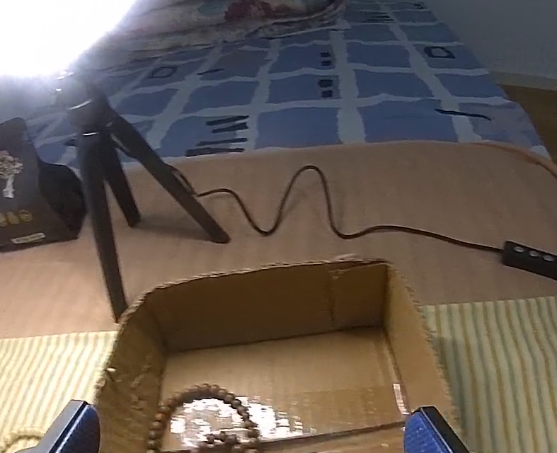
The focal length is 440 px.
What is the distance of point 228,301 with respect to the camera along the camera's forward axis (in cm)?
27.4

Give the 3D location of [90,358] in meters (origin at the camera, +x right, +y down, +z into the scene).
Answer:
(-0.147, 0.101, 0.307)

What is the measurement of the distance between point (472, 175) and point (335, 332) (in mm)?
252

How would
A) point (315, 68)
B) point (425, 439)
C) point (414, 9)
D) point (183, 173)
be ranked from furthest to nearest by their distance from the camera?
point (414, 9)
point (315, 68)
point (183, 173)
point (425, 439)

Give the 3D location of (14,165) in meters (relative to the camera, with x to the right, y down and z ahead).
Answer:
(-0.271, -0.071, 0.391)

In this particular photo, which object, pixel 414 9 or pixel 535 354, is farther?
pixel 414 9

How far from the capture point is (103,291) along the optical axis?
14.66 inches

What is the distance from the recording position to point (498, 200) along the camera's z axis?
39.5 centimetres

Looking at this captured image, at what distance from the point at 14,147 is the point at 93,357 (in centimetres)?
23.4

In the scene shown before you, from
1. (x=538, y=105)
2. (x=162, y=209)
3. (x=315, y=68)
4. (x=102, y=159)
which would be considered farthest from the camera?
(x=538, y=105)

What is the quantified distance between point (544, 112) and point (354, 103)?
40.49 inches

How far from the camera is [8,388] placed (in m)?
0.29

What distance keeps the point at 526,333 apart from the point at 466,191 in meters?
0.18

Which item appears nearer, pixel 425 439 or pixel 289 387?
pixel 425 439

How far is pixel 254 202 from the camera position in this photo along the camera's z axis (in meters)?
0.44

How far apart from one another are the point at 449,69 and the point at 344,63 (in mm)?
198

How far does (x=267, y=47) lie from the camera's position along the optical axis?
0.93 metres

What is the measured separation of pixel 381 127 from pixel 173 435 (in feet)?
1.49

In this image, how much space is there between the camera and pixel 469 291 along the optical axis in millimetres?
312

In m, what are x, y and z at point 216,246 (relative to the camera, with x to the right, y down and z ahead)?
(-0.057, 0.018, 0.398)

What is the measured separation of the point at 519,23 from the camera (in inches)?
50.84

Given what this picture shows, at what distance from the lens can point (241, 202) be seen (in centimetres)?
43.9

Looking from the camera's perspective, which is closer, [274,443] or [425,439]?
[425,439]
